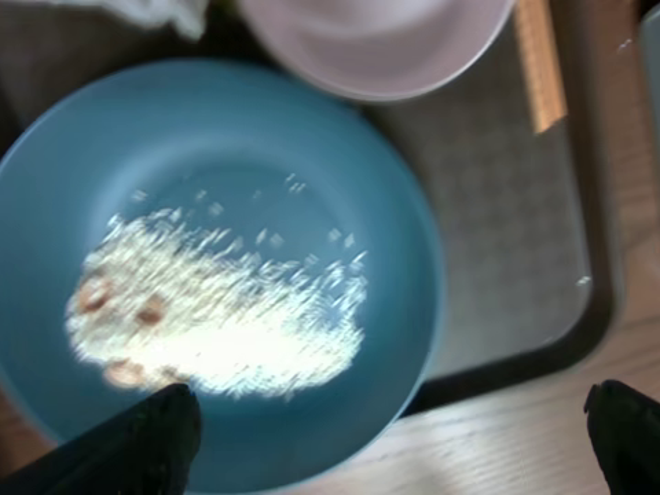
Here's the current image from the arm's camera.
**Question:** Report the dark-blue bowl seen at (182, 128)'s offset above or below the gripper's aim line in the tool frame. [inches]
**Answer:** Up 1.1 inches.

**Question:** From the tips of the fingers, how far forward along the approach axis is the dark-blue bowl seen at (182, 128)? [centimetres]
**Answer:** 15.5 centimetres.

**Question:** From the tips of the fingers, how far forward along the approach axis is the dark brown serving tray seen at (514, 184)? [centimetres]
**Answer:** 16.8 centimetres.

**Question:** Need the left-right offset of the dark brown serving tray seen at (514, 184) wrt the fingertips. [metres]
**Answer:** Right 0.069 metres.

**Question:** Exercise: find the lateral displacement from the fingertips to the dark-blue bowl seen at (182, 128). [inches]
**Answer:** Left 4.1 inches.

